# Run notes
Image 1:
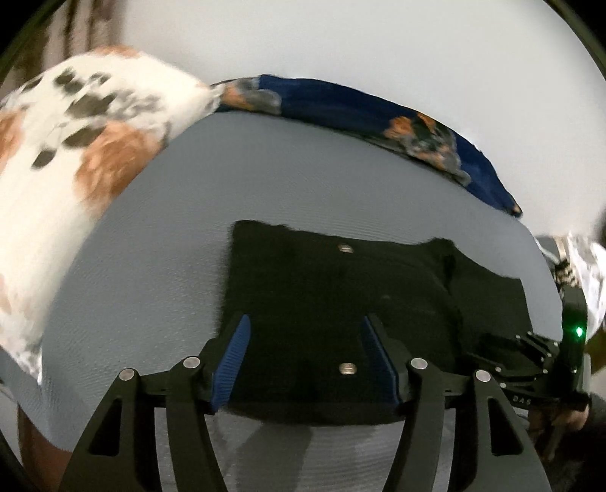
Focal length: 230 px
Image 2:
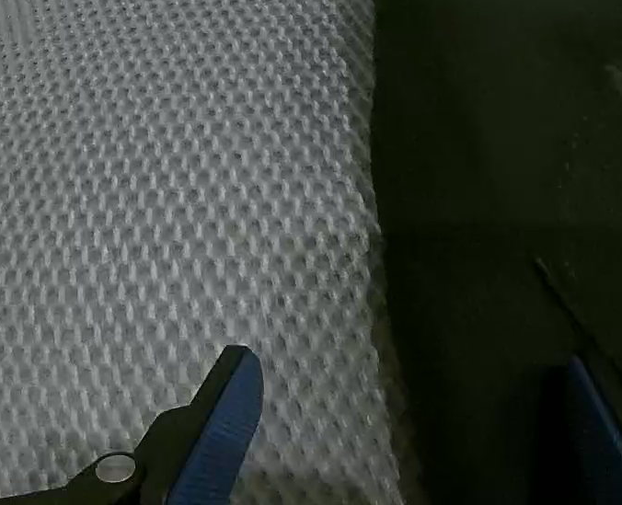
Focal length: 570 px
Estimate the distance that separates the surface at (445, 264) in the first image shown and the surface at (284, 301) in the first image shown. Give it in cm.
Somewhere around 22.9 cm.
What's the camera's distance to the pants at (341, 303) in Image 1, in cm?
Estimated at 17.9 cm.
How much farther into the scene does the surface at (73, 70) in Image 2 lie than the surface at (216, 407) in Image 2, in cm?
About 6.6 cm.
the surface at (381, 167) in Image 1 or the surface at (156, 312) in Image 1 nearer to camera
The surface at (156, 312) in Image 1, by the look of it.
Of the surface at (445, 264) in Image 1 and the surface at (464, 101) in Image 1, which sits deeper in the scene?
The surface at (464, 101) in Image 1 is further away.
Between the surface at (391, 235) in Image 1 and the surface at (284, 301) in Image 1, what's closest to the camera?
The surface at (284, 301) in Image 1, it seems.
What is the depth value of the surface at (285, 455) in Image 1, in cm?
Roughly 13.0 cm.
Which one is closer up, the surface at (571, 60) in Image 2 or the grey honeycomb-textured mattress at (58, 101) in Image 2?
The surface at (571, 60) in Image 2, by the look of it.
